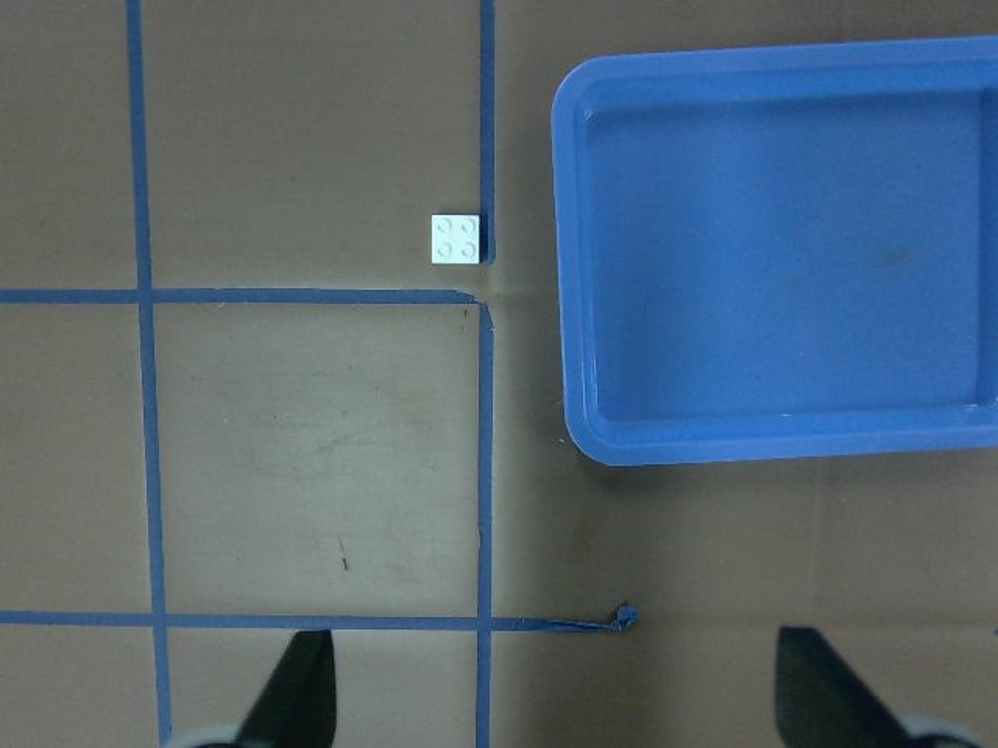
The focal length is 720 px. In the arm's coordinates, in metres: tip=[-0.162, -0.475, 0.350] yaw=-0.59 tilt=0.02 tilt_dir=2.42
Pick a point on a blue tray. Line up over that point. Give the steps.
Blue tray: pixel (777, 211)
Going straight down, the gripper lands at: (529, 404)
Gap right in the image ≈ 0.172 m
Gap up in the image ≈ 0.135 m
Image right, in the arm's axes = (cos(yaw), sin(yaw)) = (cos(-0.59), sin(-0.59)) = (0.831, -0.556)
Image up, in the arm's axes = (-sin(yaw), cos(yaw)) = (0.556, 0.831)
Move = gap right × image right + gap up × image up = 0.172 × (0.831, -0.556) + 0.135 × (0.556, 0.831) = (0.218, 0.017) m
New position = tip + move = (-0.162, -0.475) + (0.218, 0.017) = (0.056, -0.458) m
Length of the move = √(0.218² + 0.017²) = 0.219 m
Lined up already (within 0.02 m)? 0.219 ≥ 0.02, so no
